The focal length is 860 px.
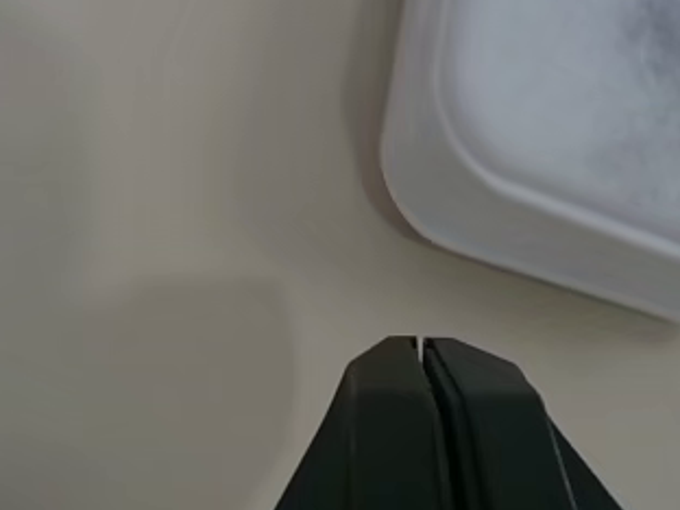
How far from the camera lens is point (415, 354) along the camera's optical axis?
0.283 feet

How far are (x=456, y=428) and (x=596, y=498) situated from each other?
0.041 ft

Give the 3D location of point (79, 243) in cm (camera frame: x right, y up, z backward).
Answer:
(-4.2, 0.2, -14.1)

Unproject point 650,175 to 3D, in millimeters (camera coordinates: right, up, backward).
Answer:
(51, 13, -140)

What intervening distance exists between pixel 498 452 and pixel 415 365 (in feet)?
0.055

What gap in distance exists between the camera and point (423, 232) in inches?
5.98

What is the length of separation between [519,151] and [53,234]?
7.6 centimetres

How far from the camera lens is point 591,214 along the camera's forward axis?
13.8cm

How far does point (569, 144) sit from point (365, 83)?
0.044 meters

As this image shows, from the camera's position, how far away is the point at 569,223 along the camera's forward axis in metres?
0.139

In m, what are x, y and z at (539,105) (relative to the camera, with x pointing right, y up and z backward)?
(0.032, 0.024, -0.138)

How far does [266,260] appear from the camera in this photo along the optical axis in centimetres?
14.9

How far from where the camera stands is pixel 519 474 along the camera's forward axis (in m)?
0.066

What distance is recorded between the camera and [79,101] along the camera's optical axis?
0.488 feet

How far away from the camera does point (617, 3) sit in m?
0.148

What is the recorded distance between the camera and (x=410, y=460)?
0.220 feet

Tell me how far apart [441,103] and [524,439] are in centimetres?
7.6

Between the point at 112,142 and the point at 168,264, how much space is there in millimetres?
23
